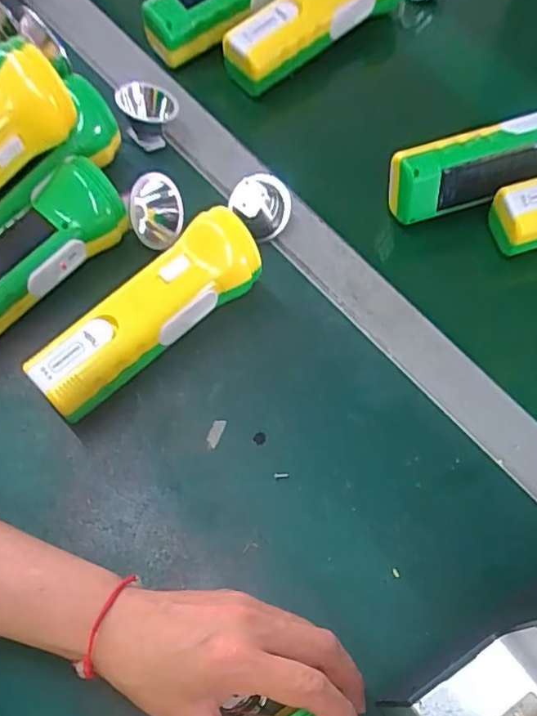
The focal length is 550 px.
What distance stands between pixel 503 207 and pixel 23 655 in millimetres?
432

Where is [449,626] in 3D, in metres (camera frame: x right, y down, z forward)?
(0.108, 0.159, 0.295)

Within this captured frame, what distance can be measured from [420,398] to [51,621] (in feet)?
0.883

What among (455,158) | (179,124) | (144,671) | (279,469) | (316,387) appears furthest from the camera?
(179,124)

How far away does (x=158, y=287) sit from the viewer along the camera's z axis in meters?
0.381

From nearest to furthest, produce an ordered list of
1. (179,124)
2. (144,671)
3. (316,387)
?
1. (144,671)
2. (316,387)
3. (179,124)

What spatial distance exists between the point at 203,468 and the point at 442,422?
0.161 m

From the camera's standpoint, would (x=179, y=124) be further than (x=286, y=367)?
Yes

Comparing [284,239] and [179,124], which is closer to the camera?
[284,239]

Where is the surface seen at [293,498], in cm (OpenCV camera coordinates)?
(1.5, 9.3, 34.2)

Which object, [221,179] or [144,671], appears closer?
[144,671]

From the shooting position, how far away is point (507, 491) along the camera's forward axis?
34.6 cm

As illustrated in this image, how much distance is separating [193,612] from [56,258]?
0.261 meters

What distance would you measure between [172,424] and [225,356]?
0.202ft

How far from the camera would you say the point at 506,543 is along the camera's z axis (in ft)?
1.061

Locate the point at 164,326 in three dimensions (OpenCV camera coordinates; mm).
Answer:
(-65, -9, 372)

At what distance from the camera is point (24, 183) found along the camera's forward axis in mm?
422

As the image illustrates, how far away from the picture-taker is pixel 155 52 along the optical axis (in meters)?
0.567

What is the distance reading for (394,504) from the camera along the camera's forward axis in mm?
340

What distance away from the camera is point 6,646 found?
0.292 meters

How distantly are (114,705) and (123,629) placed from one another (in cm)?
7.8

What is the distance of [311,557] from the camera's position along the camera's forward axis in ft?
1.045

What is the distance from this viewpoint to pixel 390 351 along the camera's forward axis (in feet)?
1.328
